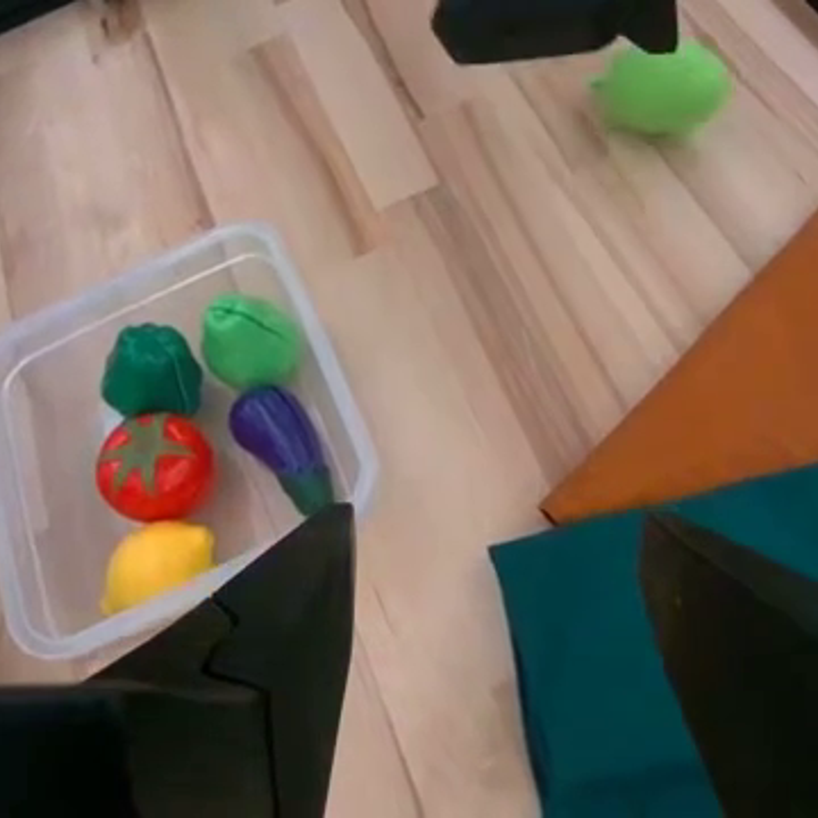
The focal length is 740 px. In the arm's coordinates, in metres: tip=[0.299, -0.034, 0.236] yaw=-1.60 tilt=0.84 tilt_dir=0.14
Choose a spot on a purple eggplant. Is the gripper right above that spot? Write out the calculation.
Purple eggplant: at (273, 430)
Spot straight below the gripper: (546, 695)
Offset right in the image ≈ -0.120 m
Offset up in the image ≈ 0.121 m
Image right, in the arm's axes = (cos(yaw), sin(yaw)) = (cos(-1.60), sin(-1.60)) = (-0.029, -1.000)
Image up, in the arm's axes = (-sin(yaw), cos(yaw)) = (1.000, -0.029)
Move = offset right × image right + offset up × image up = -0.120 × (-0.029, -1.000) + 0.121 × (1.000, -0.029) = (0.124, 0.116) m
New position = tip + move = (0.299, -0.034) + (0.124, 0.116) = (0.423, 0.082) m
Distance to move = √(0.124² + 0.116²) = 0.170 m
Lined up (within 0.02 m)? 0.170 ≥ 0.02, so no
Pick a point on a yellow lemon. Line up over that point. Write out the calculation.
Yellow lemon: at (162, 555)
Spot straight below the gripper: (546, 695)
Offset right in the image ≈ -0.166 m
Offset up in the image ≈ 0.060 m
Image right, in the arm's axes = (cos(yaw), sin(yaw)) = (cos(-1.60), sin(-1.60)) = (-0.029, -1.000)
Image up, in the arm's axes = (-sin(yaw), cos(yaw)) = (1.000, -0.029)
Move = offset right × image right + offset up × image up = -0.166 × (-0.029, -1.000) + 0.060 × (1.000, -0.029) = (0.065, 0.164) m
New position = tip + move = (0.299, -0.034) + (0.065, 0.164) = (0.364, 0.130) m
Distance to move = √(0.065² + 0.164²) = 0.176 m
Lined up to begin with (within 0.02 m)? 0.176 ≥ 0.02, so no
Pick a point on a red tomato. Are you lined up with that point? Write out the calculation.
Red tomato: at (157, 457)
Spot straight below the gripper: (546, 695)
Offset right in the image ≈ -0.169 m
Offset up in the image ≈ 0.104 m
Image right, in the arm's axes = (cos(yaw), sin(yaw)) = (cos(-1.60), sin(-1.60)) = (-0.029, -1.000)
Image up, in the arm's axes = (-sin(yaw), cos(yaw)) = (1.000, -0.029)
Move = offset right × image right + offset up × image up = -0.169 × (-0.029, -1.000) + 0.104 × (1.000, -0.029) = (0.109, 0.166) m
New position = tip + move = (0.299, -0.034) + (0.109, 0.166) = (0.408, 0.132) m
Distance to move = √(0.109² + 0.166²) = 0.199 m
Lined up (within 0.02 m)? 0.199 ≥ 0.02, so no
